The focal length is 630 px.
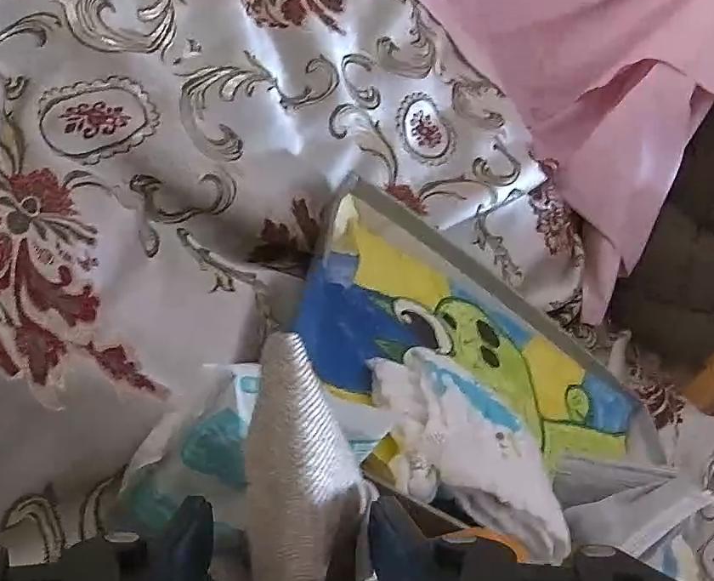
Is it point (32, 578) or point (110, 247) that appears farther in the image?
point (110, 247)

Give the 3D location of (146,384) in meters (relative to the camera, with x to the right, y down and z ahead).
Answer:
(-0.075, 0.033, 0.217)

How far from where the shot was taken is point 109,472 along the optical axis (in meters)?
0.192

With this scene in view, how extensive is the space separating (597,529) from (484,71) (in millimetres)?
527

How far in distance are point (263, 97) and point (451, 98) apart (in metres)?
0.230

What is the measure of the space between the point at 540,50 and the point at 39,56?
2.482ft

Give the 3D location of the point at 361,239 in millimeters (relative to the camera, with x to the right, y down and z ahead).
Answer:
(3, -35, 440)

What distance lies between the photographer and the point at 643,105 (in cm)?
69.0

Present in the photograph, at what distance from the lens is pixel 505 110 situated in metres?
0.638

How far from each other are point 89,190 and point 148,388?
0.128 m

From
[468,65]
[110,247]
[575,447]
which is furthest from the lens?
[468,65]

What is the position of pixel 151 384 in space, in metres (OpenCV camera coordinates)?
(-0.074, 0.033, 0.220)

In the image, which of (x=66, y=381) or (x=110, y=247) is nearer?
(x=66, y=381)

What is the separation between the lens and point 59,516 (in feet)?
0.572

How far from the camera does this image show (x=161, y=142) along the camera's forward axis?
350 mm

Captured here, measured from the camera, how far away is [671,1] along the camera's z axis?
2.642ft

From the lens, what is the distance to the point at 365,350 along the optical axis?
0.366 metres

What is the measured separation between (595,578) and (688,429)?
566 mm

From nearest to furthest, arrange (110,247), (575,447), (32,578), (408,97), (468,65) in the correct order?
(32,578) → (110,247) → (575,447) → (408,97) → (468,65)

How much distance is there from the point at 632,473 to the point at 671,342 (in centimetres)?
45.4

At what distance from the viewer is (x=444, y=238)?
0.472 metres

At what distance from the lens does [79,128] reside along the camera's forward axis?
32.1 cm

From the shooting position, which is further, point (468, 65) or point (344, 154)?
point (468, 65)
